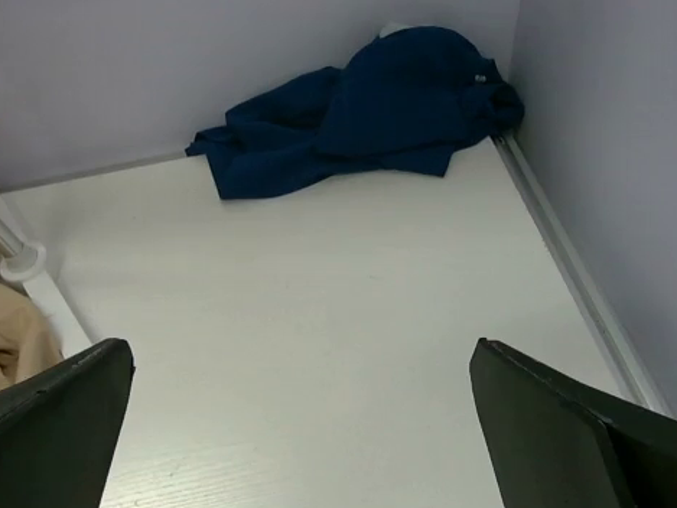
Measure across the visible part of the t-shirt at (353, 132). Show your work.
True span ≈ 37.1 cm
Edges: (221, 197), (495, 64)
Apparent span = sqrt((495 - 221)^2 + (197 - 64)^2) = 305 px
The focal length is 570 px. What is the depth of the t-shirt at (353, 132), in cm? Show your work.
Distance = focal length * true span / apparent span = 570 * 37.1 / 305 = 69.3 cm
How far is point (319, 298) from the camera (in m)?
0.57
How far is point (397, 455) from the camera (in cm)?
46.8
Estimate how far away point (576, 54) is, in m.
0.55
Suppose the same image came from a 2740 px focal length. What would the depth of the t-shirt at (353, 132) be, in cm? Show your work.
Distance = focal length * true span / apparent span = 2740 * 37.1 / 305 = 333.3 cm
